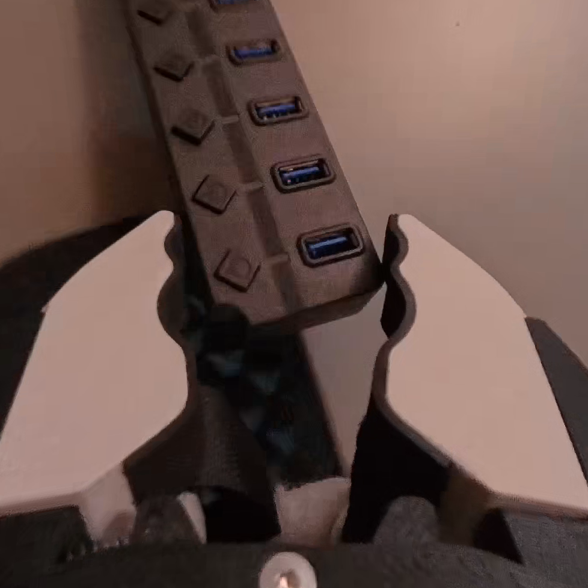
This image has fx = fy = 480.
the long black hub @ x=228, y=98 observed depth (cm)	13.7
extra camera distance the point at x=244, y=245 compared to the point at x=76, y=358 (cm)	4.5
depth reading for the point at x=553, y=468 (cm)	6.9
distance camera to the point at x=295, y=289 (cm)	12.6
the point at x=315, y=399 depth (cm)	18.6
